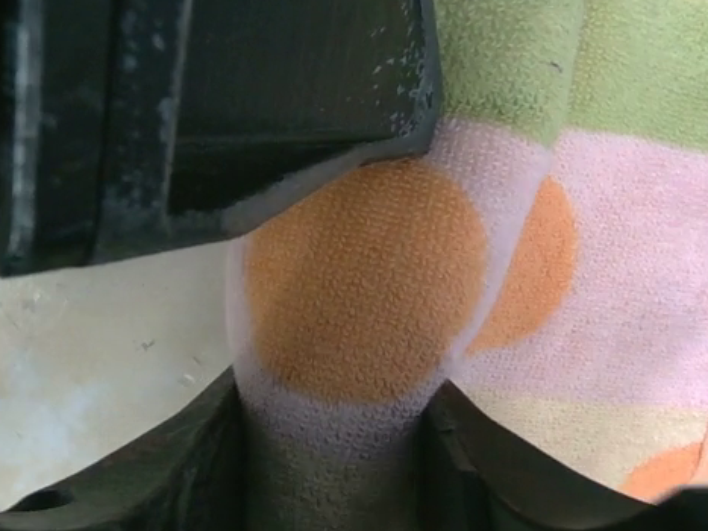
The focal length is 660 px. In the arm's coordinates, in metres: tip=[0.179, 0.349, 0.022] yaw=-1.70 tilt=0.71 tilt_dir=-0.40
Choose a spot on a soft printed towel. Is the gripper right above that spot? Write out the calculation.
Soft printed towel: at (555, 263)
Going straight down, the gripper lands at: (336, 372)
Error right in the picture ≈ 0.050 m
Error up in the picture ≈ 0.025 m
Picture right, in the arm's axes = (cos(yaw), sin(yaw)) = (cos(-1.70), sin(-1.70)) = (-0.129, -0.992)
Picture up, in the arm's axes = (-sin(yaw), cos(yaw)) = (0.992, -0.129)
Move = error right · picture right + error up · picture up = 0.050 · (-0.129, -0.992) + 0.025 · (0.992, -0.129) = (0.018, -0.053) m
New position = tip + move = (0.179, 0.349) + (0.018, -0.053) = (0.197, 0.296) m
Length of the move = √(0.018² + (-0.053)²) = 0.056 m
Lined up (within 0.02 m)? 0.056 ≥ 0.02, so no
